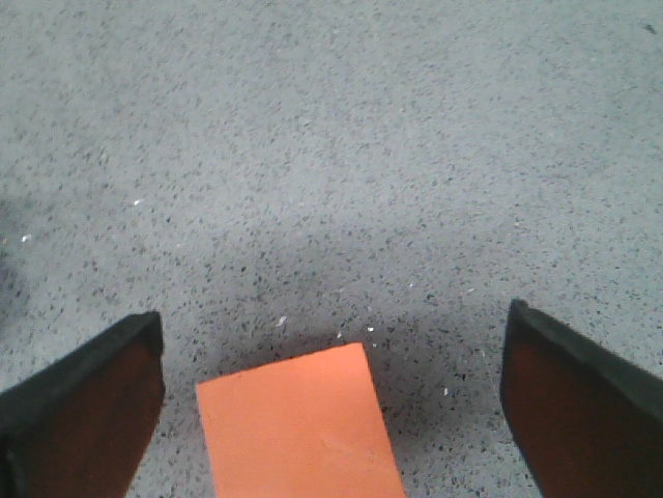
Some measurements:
In this image, the depth of point (271, 279) is roughly 25.1 cm.
The camera sees point (594, 295) at a depth of 27.1 cm.
The Euclidean distance from point (613, 48) to point (594, 295) measures 18.8 cm.
Point (76, 189) lies at a distance from point (255, 191) of about 8.9 cm.
The distance from the camera to point (506, 112) is 31.6 cm.
The depth of point (76, 189) is 25.8 cm.
The estimated depth of point (600, 364) from the camera is 7.8 cm.
